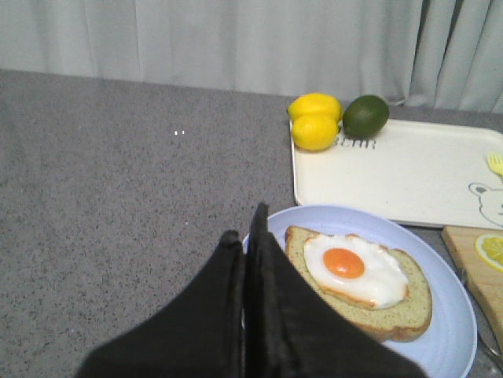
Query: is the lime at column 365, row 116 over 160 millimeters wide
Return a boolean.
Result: False
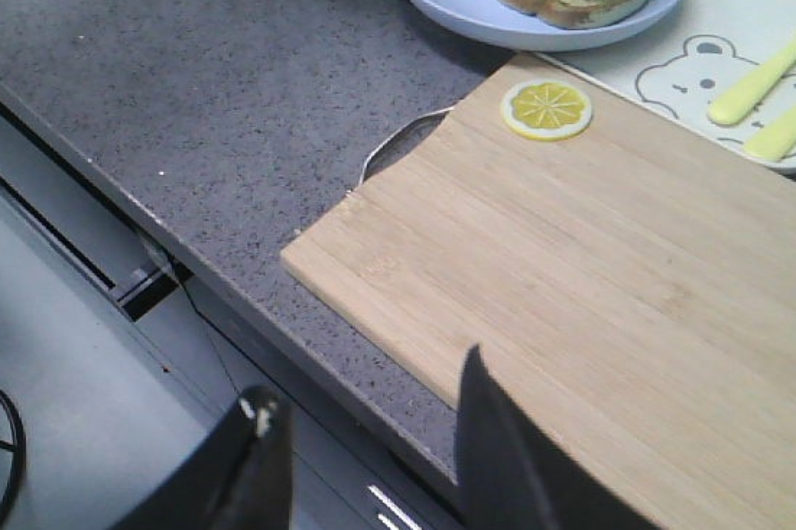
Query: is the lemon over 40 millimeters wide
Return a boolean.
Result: True
